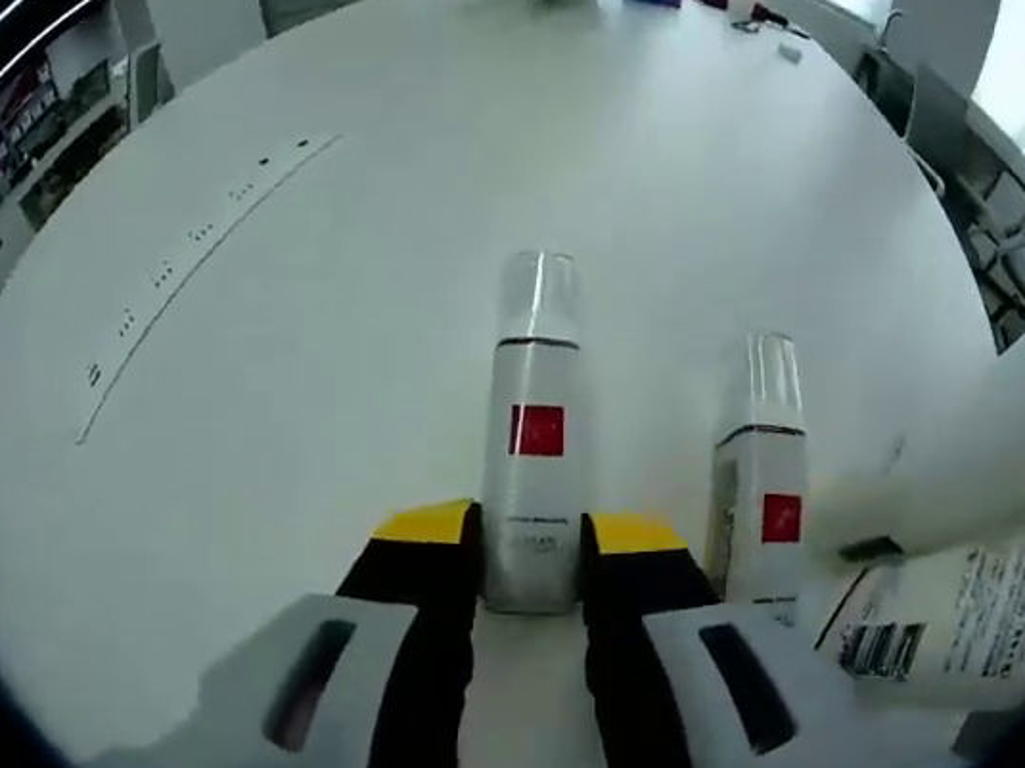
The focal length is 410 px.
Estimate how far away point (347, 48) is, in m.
0.42
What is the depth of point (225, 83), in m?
0.42
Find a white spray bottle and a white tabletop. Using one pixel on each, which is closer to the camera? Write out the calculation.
White spray bottle: pixel (531, 445), depth: about 10.9 cm
White tabletop: pixel (386, 215), depth: about 20.8 cm
Compare the depths: 10.9 < 20.8
Closer: white spray bottle
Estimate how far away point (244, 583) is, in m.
0.10
